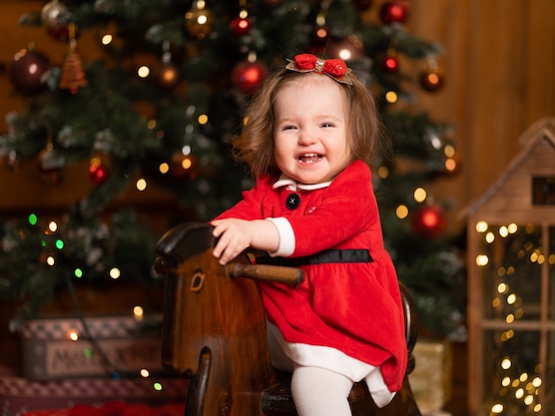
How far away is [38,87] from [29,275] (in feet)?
1.59

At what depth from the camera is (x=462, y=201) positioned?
3.28 m

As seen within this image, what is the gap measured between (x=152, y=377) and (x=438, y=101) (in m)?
1.70

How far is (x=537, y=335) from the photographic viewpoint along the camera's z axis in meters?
1.97

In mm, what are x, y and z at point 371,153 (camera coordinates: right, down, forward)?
(174, -101, 1543)

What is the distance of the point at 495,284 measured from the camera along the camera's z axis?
2041 millimetres

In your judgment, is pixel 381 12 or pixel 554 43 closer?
pixel 381 12

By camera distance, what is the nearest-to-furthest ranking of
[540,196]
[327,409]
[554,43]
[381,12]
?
[327,409]
[540,196]
[381,12]
[554,43]

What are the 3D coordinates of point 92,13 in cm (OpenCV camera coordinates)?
(-47, -49, 213)

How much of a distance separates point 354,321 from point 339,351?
0.05 metres

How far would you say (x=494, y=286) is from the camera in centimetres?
205

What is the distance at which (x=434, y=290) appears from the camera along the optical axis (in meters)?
2.44

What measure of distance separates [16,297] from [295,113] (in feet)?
3.56

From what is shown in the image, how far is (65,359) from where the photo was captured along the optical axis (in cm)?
208

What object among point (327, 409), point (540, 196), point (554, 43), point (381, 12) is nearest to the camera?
point (327, 409)

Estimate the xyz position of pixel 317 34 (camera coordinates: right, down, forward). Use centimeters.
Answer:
(10, -44, 213)

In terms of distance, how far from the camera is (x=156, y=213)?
323cm

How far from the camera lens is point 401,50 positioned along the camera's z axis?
7.82ft

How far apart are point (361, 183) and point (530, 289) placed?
74 cm

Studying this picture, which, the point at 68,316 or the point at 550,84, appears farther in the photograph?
the point at 550,84

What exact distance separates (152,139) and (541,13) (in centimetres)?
169

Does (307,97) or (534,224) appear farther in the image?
(534,224)

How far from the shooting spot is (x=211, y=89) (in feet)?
7.91
